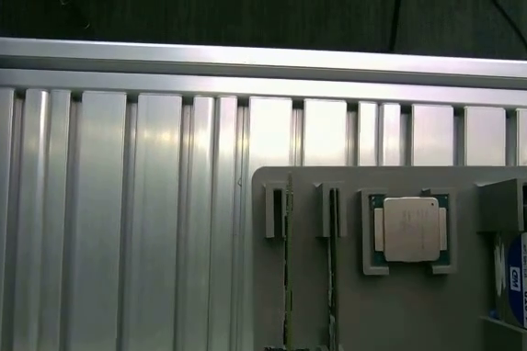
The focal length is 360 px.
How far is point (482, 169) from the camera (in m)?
0.259
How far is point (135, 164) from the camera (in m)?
0.257
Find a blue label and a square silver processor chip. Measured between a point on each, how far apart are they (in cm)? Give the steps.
Blue label: at (513, 268), depth ≈ 23.0 cm
Square silver processor chip: at (411, 218), depth ≈ 24.0 cm
Gap across the image ≈ 7.0 cm
Depth gap = 24.0 - 23.0 = 1.0 cm
Straight-line distance = sqrt(gap across the image^2 + depth gap^2) = sqrt(7.0^2 + 1.0^2) = 7.1 cm
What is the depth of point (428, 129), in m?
0.264
